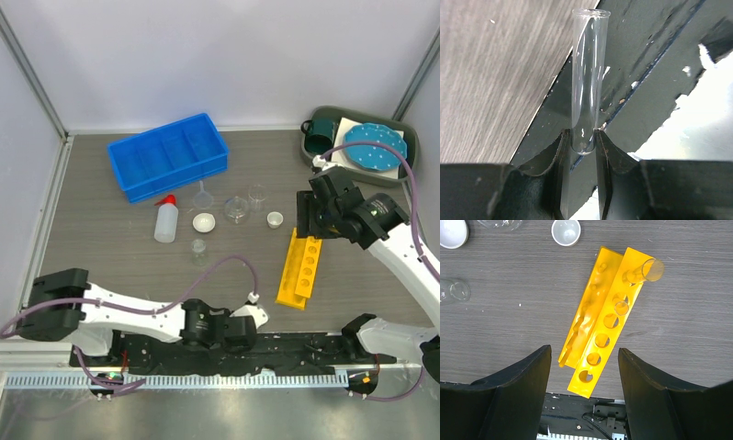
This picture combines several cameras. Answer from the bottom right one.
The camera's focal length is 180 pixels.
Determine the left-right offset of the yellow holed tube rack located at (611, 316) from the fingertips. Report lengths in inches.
1.5 in right, approximately.

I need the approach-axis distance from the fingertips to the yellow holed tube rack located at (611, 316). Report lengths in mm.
About 95 mm along the axis.

